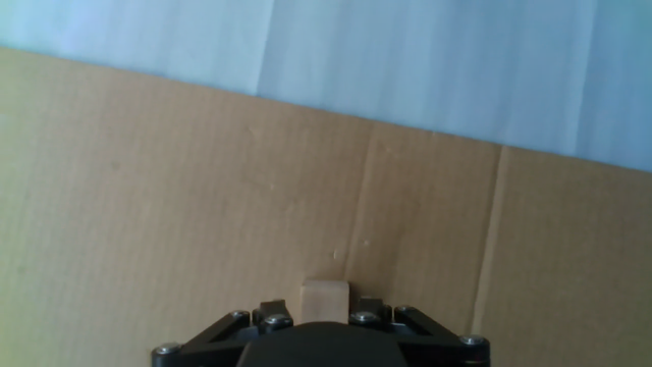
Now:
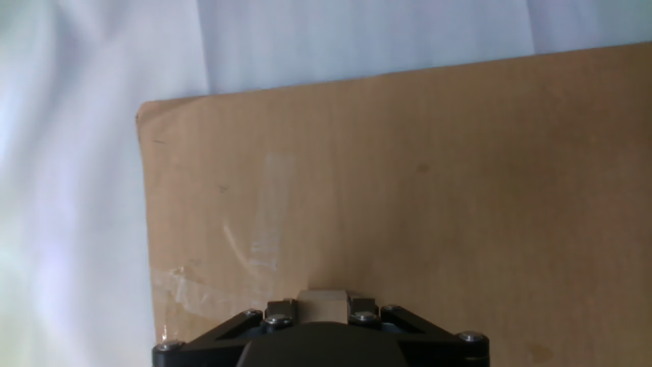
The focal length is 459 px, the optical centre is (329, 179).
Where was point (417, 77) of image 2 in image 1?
[141, 80]
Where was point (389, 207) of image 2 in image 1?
[74, 188]
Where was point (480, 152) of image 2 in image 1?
[171, 165]
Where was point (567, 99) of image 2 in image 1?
[264, 143]
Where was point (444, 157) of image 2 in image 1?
[138, 159]
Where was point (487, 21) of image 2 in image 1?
[225, 51]
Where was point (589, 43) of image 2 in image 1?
[305, 99]
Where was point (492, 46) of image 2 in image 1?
[221, 74]
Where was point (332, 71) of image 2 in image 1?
[74, 50]
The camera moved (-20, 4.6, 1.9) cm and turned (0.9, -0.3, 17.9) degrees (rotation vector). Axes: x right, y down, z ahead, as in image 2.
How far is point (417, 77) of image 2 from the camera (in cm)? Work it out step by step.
Match in image 1: (141, 80)
Lens distortion: small
With the camera's turn undone = (141, 80) rotated by (-0.9, 0.3, -17.9) degrees = (124, 149)
Shift in x = 124 - 417 = -293 px
Pixels from centre = 124 - 329 = -205 px
Depth = (focal length * move right - pixels from centre * move ahead) / shift = (459 * (-20) - (-205) * 1.9) / (-293) = (-9180 - (-389.5)) / (-293) = -8790.5 / (-293) = 30.0 cm
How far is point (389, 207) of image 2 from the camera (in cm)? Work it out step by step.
Match in image 1: (74, 188)
Lens distortion: small
With the camera's turn undone = (74, 188) rotated by (-0.9, 0.3, -17.9) degrees = (93, 273)
Shift in x = 93 - 389 = -296 px
Pixels from centre = 93 - 329 = -236 px
Depth = (focal length * move right - pixels from centre * move ahead) / shift = (459 * (-20) - (-236) * 1.9) / (-296) = (-9180 - (-448.4)) / (-296) = -8731.6 / (-296) = 29.5 cm
